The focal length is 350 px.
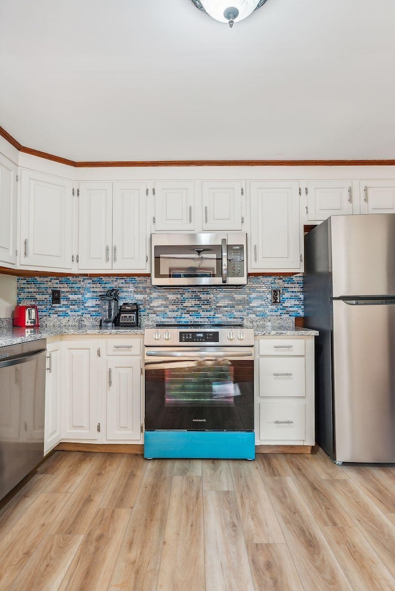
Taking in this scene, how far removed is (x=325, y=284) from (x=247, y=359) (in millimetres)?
811

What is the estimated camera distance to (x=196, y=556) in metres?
1.57

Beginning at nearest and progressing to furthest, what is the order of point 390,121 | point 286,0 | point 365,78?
point 286,0, point 365,78, point 390,121

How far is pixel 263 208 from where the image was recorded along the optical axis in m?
2.98

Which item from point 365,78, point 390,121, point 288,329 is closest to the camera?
point 365,78

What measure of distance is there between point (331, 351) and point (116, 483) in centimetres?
170

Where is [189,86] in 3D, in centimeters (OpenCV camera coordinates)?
(-4, -118, 195)

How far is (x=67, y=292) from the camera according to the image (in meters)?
3.23

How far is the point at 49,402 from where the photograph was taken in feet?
8.09

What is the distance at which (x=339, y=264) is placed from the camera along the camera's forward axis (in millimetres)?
2447

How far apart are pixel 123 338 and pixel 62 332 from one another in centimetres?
45

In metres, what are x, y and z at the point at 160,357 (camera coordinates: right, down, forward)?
(-0.27, 0.46, 2.56)

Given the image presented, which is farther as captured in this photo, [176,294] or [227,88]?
[176,294]

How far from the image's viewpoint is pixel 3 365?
1.89m

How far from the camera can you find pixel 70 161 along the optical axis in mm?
2951

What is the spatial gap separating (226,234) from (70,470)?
212 centimetres

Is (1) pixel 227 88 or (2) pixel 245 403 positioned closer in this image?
(1) pixel 227 88

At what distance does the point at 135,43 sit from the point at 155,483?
2.46 metres

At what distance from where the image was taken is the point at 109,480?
7.36 ft

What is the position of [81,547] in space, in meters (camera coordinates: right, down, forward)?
(-0.55, 1.19, 1.63)

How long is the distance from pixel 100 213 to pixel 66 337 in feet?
3.63

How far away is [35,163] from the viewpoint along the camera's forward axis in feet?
9.13

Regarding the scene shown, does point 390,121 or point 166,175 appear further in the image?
point 166,175
